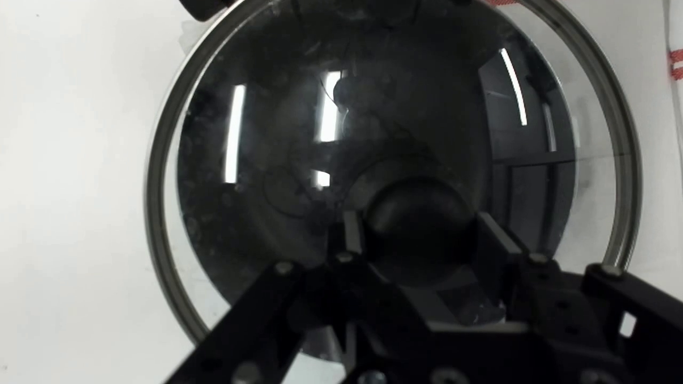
What's the as-the-crow-flies distance from the spot at pixel column 466, row 29 to the spot at pixel column 588, row 94 (millimeters)? Leave out the unit.
Answer:
204
Tell me the distance from the viewpoint to the spot at pixel column 122, row 349. Give it in millimeters. Leave out the unit.
Answer:
378
Taking 100 mm as the threshold, is the spot at pixel column 280, row 111 beyond it from the camera? Reply YES or NO.
Answer:
YES.
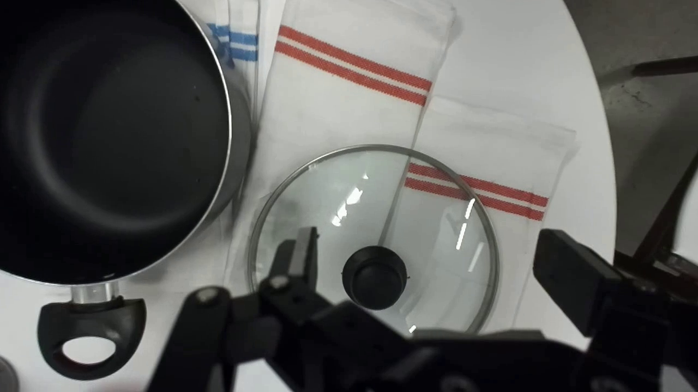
What's the as-the-crow-flies distance from the spot at pixel column 320, row 118 to the spot at pixel column 12, row 179 (millimeters)? Leave out the unit.
Answer:
287
Tell me the distance from the viewpoint to the spot at pixel column 320, row 118. Give it in millimeters. Leave out the unit.
Answer:
383
Taking 200 mm as the threshold, is the spot at pixel column 541, row 308 beyond it from the camera? Reply YES or NO.
Answer:
YES.
